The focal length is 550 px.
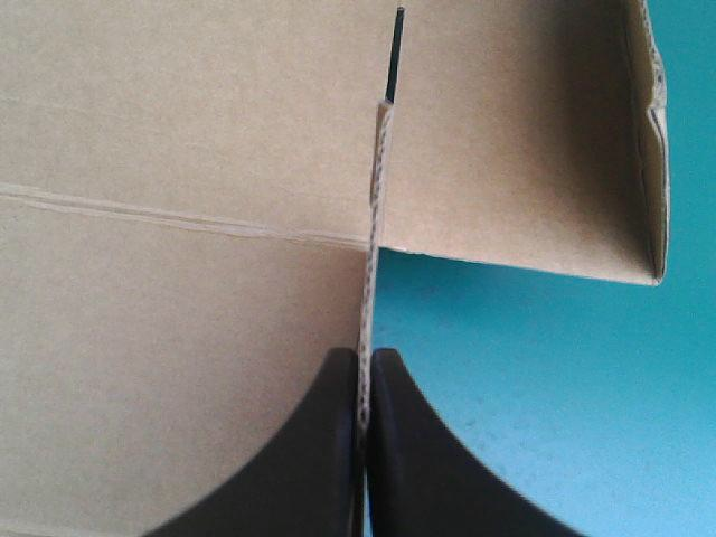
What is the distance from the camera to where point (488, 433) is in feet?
0.78

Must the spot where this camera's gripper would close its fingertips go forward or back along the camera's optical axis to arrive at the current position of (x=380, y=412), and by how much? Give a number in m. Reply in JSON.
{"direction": "back", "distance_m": 0.031}

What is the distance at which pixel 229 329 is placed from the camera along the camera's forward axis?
0.704 ft

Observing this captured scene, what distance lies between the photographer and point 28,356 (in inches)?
8.03

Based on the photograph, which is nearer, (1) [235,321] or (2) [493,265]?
(1) [235,321]

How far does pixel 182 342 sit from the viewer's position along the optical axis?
0.21 metres

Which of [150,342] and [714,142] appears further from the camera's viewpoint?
[714,142]

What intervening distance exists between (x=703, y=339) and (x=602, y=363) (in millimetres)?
59

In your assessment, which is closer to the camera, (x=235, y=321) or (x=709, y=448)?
(x=235, y=321)

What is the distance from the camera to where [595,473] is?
0.802 ft

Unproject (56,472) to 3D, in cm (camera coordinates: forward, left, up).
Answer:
(19.4, 10.4, -8.0)

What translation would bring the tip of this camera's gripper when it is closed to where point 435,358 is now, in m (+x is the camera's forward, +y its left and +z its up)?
(0.120, -0.033, -0.019)

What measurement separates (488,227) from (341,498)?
178 mm

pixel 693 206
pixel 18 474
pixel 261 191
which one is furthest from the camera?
pixel 693 206

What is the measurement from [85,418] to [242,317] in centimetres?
6.5

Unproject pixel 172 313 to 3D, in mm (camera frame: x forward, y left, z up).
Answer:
(215, 71, -28)

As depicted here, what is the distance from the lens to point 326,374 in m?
0.10

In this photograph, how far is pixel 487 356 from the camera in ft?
0.82

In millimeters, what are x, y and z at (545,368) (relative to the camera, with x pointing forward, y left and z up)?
(254, -86, -58)

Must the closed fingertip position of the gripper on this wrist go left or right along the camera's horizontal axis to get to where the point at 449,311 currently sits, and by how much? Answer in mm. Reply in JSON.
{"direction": "right", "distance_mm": 41}

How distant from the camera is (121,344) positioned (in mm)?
209

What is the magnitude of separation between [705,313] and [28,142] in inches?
12.79

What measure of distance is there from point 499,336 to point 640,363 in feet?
0.24

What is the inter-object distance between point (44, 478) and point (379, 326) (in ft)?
0.44

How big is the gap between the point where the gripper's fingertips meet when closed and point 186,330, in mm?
113

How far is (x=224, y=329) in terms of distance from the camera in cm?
21.4

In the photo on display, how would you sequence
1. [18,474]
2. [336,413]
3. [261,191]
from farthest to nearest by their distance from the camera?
[261,191], [18,474], [336,413]
